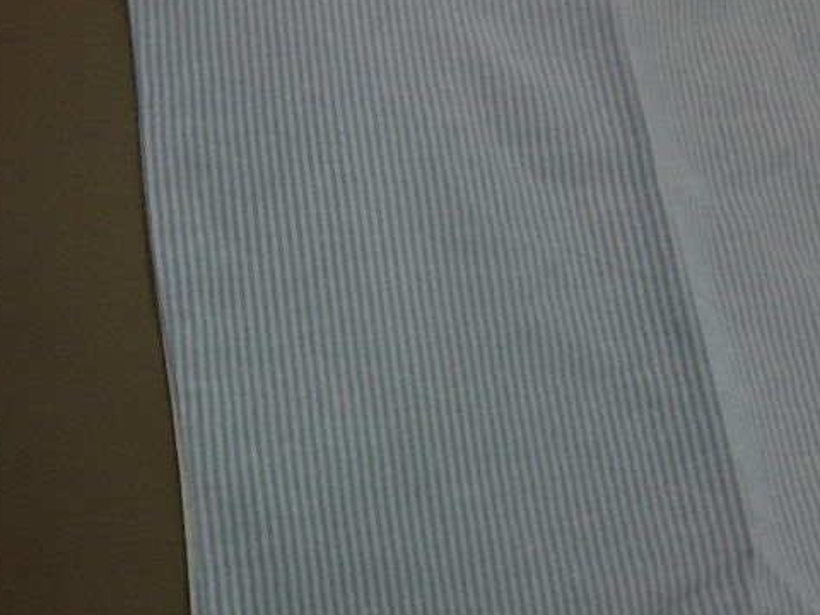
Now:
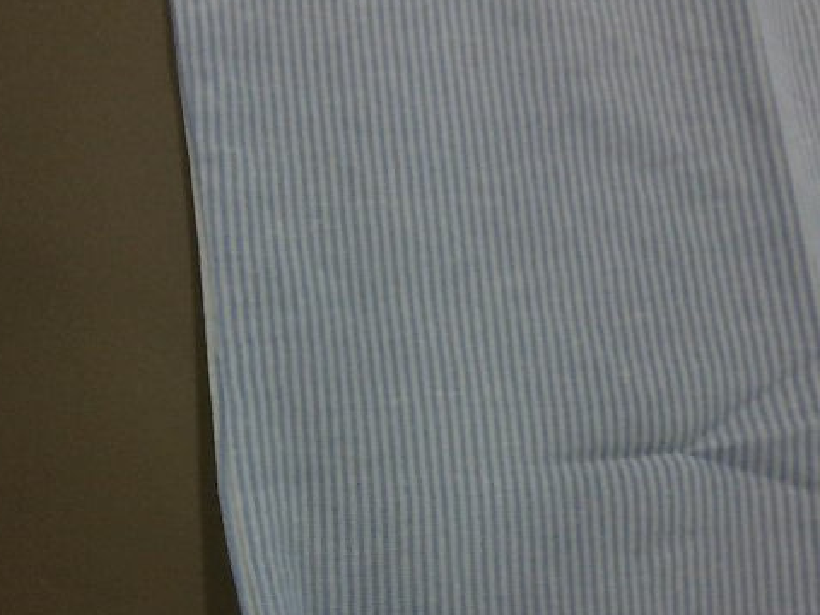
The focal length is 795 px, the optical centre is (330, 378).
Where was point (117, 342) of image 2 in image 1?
[106, 567]
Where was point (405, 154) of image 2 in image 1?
[369, 377]
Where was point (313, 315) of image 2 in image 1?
[288, 533]
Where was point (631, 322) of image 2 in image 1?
[578, 525]
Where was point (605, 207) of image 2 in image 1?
[551, 419]
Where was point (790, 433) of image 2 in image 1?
out of view
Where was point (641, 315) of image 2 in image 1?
[587, 519]
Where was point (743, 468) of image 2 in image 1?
out of view
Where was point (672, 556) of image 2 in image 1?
out of view
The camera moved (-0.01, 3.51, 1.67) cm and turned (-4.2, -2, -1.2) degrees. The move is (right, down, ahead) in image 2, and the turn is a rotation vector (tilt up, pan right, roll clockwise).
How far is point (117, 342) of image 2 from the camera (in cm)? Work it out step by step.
In image 1: (106, 567)
Lens distortion: small
With the camera's turn undone = (106, 567) rotated by (4.2, 2, 1.2) degrees = (135, 501)
Shift in y = 501 - 342 = 159 px
Pixels from centre = 501 - 378 = 123 px
Depth = (focal length * move down - pixels from centre * move ahead) / shift = (795 * 3.51 - 123 * 1.67) / 159 = (2790.45 - 205.41) / 159 = 2585.04 / 159 = 16.3 cm
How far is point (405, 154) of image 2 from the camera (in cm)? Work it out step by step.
In image 1: (369, 377)
Lens distortion: small
With the camera's turn undone = (369, 377) rotated by (4.2, 2, 1.2) degrees = (398, 320)
Shift in y = 320 - 154 = 166 px
Pixels from centre = 320 - 378 = -58 px
Depth = (focal length * move down - pixels from centre * move ahead) / shift = (795 * 3.51 - (-58) * 1.67) / 166 = (2790.45 - (-96.86)) / 166 = 2887.31 / 166 = 17.4 cm
